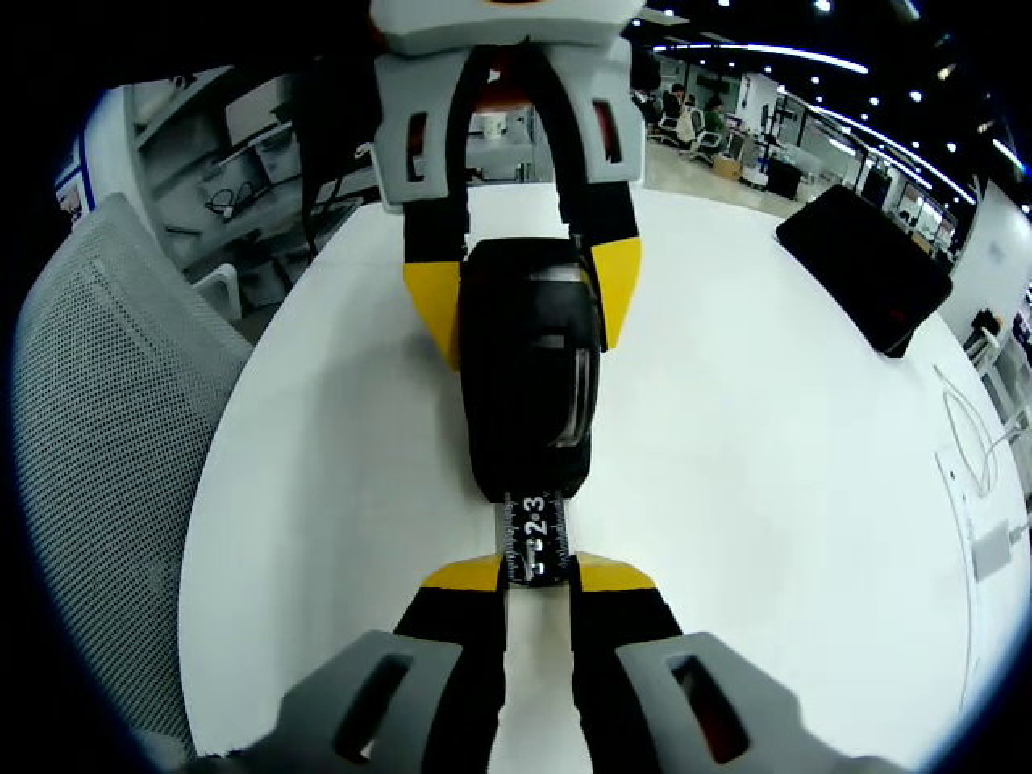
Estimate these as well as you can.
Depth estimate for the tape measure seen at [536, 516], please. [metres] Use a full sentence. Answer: The depth of the tape measure seen at [536, 516] is 0.124 m.
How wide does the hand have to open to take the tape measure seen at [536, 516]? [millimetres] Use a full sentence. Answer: The tape measure seen at [536, 516] is roughly 23 mm across.
